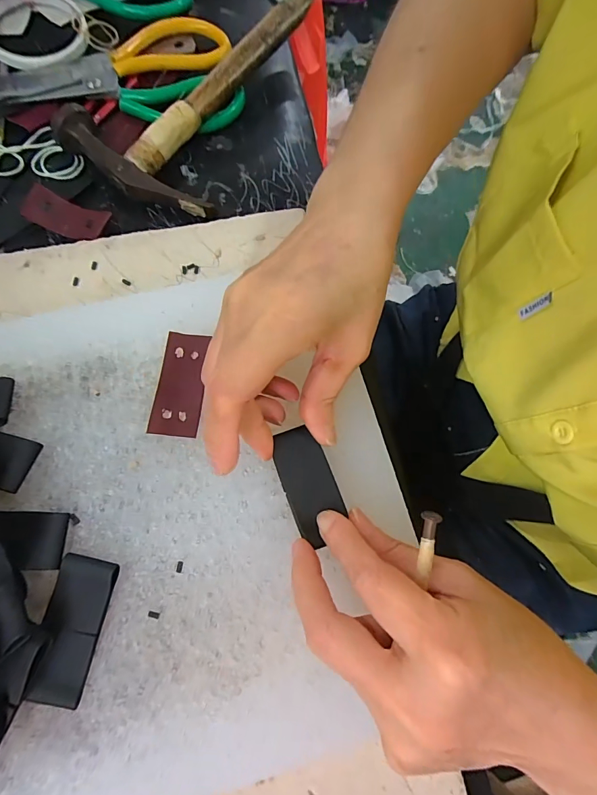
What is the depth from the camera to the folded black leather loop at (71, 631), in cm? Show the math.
Edge pixels: (92, 557), (47, 705)
Actual size parallel to the image plane ≈ 7.3 cm
Apparent size = sqrt((92 - 47)^2 + (705 - 557)^2) = 155 px
Focal length ≈ 390 px
Distance = focal length * actual size / apparent size = 390 * 7.3 / 155 = 18.4 cm
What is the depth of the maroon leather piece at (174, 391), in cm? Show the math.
Edge pixels: (191, 334), (170, 436)
Actual size parallel to the image plane ≈ 5.9 cm
Apparent size = sqrt((191 - 170)^2 + (436 - 334)^2) = 104 px
Distance = focal length * actual size / apparent size = 390 * 5.9 / 104 = 22.1 cm
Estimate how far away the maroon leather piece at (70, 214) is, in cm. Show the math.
Edge pixels: (24, 199), (102, 231)
Actual size parallel to the image plane ≈ 6.3 cm
Apparent size = sqrt((102 - 24)^2 + (231 - 199)^2) = 84 px
Distance = focal length * actual size / apparent size = 390 * 6.3 / 84 = 29.2 cm
